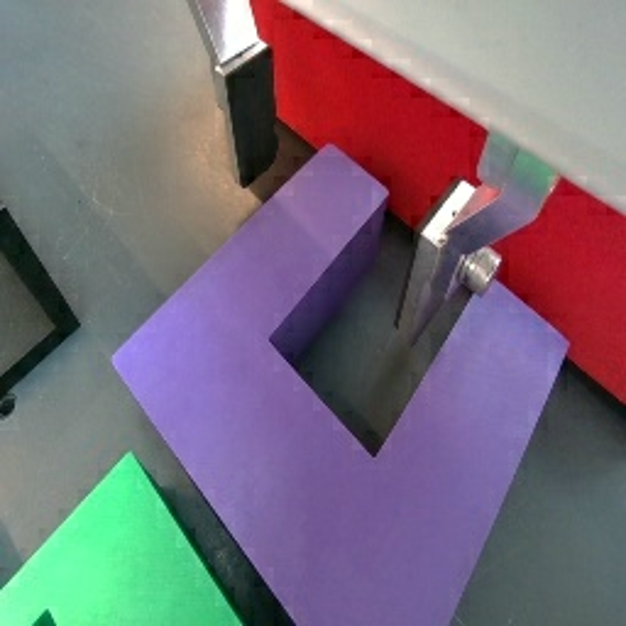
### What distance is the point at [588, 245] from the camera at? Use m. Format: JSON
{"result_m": 0.120}

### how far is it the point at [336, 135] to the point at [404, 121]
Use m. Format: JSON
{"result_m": 0.038}

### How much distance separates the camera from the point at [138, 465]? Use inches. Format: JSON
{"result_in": 3.8}

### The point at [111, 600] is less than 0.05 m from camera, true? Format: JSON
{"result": false}

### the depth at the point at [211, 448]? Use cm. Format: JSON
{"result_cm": 10.0}

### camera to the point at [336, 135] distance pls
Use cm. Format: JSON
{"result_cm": 17.4}

